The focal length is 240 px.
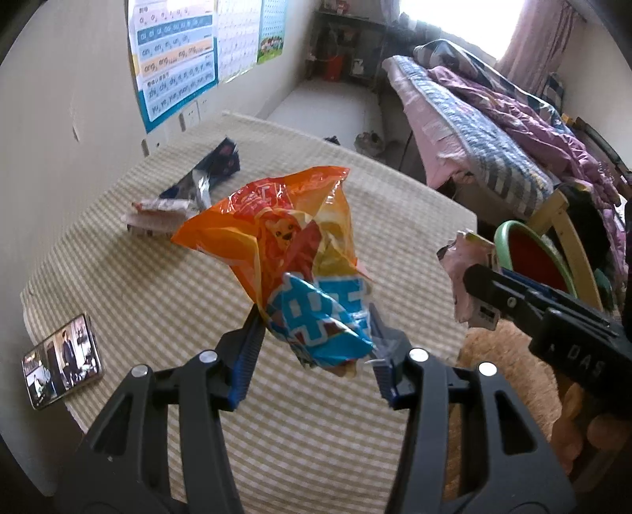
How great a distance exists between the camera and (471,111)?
0.660 meters

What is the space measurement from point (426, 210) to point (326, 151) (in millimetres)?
186

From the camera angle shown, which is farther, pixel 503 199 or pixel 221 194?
pixel 503 199

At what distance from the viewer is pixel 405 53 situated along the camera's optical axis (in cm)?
149.1

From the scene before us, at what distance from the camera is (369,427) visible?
167mm

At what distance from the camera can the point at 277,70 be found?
1221 mm

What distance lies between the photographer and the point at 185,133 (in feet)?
1.240

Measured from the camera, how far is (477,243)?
12.7cm

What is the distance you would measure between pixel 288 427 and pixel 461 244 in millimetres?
193

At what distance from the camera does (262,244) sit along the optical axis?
0.098 meters

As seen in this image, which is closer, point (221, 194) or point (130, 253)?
point (130, 253)

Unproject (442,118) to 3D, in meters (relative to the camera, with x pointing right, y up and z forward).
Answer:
(0.351, 0.356, 0.531)

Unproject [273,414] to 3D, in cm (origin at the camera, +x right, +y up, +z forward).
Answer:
(-3.4, -13.9, 16.6)

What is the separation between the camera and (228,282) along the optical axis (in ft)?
0.756

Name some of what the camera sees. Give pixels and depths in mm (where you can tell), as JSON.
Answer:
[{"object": "brown furry cushion", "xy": [502, 356], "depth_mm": 167}, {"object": "dark blue wrapper", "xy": [215, 168], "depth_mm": 286}, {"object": "phone", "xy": [61, 362]}, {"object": "checked tablecloth", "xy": [130, 276], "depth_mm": 213}, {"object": "bed", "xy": [493, 131], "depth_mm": 590}]

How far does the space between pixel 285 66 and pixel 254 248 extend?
5.740ft

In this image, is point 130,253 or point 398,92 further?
point 398,92

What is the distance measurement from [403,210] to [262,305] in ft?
0.923
